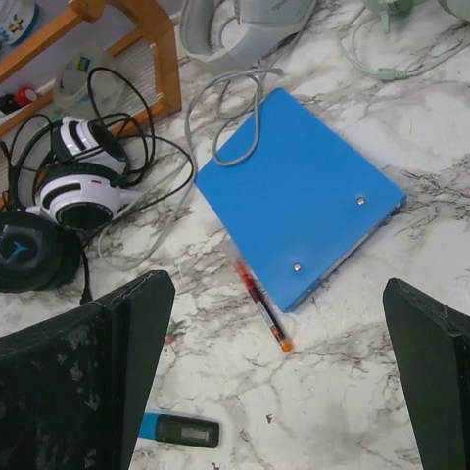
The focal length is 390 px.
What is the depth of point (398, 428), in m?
0.32
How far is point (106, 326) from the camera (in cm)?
10.5
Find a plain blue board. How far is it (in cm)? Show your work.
Position in the image: (289, 208)
Edge pixels: (238, 247), (344, 141)
Size in the image = sqrt((344 - 238)**2 + (247 - 141)**2) = 150 px
True size ~ 15.9 cm
Depth = focal length * true size / size in the image = 390 * 15.9 / 150 = 41.3 cm
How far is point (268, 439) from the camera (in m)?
0.37
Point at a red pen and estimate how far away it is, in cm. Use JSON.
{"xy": [285, 343], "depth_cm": 37.9}
